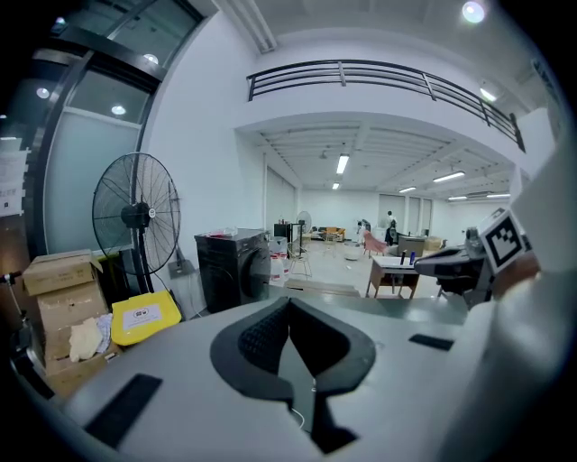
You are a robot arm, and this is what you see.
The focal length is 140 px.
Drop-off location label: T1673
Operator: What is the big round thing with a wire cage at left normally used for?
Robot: Blowing air to cool people
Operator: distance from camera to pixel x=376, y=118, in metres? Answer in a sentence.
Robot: The estimated depth of pixel x=376, y=118 from the camera is 1.3 m.
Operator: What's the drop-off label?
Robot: T1673
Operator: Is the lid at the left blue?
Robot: No, it's yellow.
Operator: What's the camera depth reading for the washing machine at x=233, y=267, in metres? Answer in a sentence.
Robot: Looking through the camera, the washing machine at x=233, y=267 is about 1.0 m away.
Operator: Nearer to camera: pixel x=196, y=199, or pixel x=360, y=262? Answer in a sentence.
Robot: Comparing pixel x=196, y=199 with pixel x=360, y=262, the nearer to the camera is pixel x=196, y=199.
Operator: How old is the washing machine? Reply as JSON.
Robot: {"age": null, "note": "can't tell from the photo"}
